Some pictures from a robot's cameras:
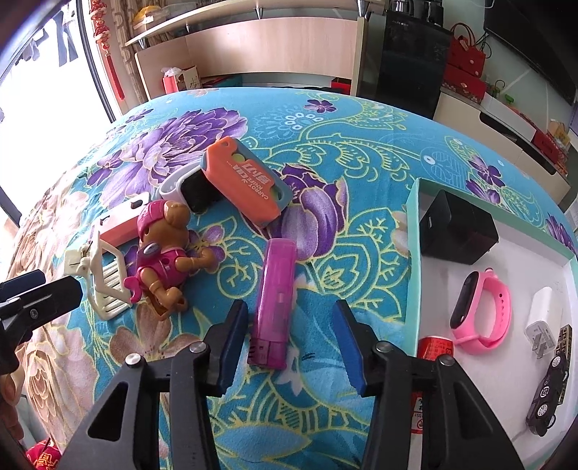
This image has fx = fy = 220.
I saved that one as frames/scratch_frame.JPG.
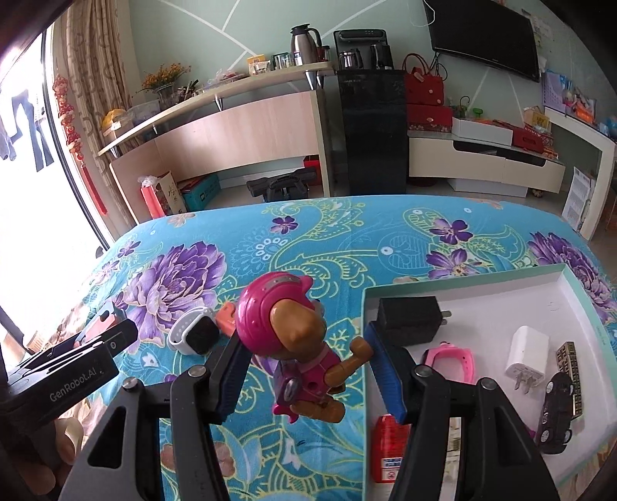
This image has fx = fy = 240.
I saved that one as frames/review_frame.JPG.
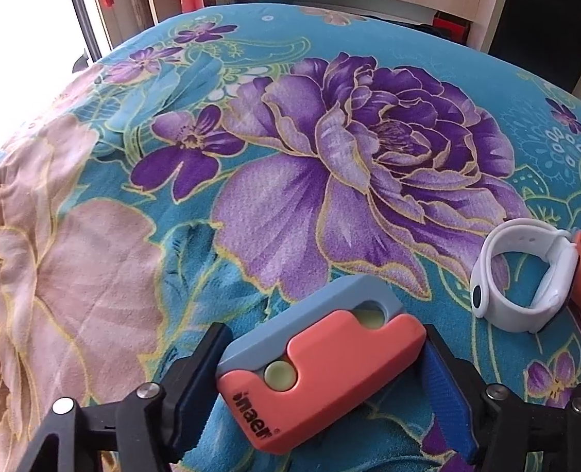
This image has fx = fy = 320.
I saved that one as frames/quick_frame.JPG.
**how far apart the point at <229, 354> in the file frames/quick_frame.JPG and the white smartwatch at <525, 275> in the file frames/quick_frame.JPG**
141 millimetres

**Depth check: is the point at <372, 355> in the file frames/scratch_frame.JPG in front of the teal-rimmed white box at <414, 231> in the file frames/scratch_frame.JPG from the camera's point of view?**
yes

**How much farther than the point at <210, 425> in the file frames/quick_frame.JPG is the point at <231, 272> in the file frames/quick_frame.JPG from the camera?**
35 millimetres

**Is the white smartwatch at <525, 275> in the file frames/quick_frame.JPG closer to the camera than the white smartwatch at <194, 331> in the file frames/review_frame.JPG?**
yes

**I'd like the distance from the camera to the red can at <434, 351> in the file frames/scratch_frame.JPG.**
86 millimetres

